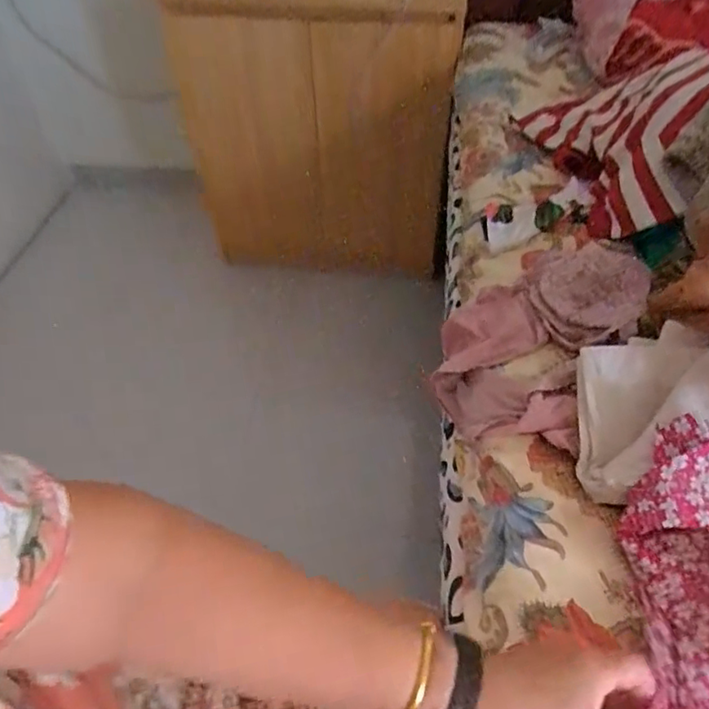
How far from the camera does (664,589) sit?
41.9cm

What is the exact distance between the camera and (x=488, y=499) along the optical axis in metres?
0.514

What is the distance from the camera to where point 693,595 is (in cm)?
41.7

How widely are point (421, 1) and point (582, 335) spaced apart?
36.34 inches

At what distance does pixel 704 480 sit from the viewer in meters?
0.436

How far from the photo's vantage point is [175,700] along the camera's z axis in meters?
0.412

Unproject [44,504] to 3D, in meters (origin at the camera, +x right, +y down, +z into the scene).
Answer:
(-0.137, 0.066, 0.246)

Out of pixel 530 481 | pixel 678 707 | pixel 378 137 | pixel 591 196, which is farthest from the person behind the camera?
pixel 378 137

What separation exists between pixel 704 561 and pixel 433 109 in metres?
1.058

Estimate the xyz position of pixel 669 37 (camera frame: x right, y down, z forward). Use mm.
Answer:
(506, -508, 910)

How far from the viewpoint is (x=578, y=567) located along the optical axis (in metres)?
0.454

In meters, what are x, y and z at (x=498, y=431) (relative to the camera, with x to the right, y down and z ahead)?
(0.140, 0.074, 0.542)

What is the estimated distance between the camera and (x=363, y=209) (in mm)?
1455

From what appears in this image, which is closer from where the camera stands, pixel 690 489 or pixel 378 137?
pixel 690 489

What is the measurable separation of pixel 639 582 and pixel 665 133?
0.539 meters

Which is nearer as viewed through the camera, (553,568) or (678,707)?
(678,707)

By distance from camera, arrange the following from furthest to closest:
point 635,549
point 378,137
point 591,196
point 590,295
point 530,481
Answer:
point 378,137 > point 591,196 > point 590,295 > point 530,481 > point 635,549

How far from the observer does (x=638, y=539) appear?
1.428 feet

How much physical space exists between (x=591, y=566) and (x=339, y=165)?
1099 mm

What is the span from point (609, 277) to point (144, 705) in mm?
599

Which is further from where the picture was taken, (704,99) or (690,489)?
(704,99)

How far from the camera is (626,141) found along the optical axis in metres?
0.739

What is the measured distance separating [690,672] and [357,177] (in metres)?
1.172
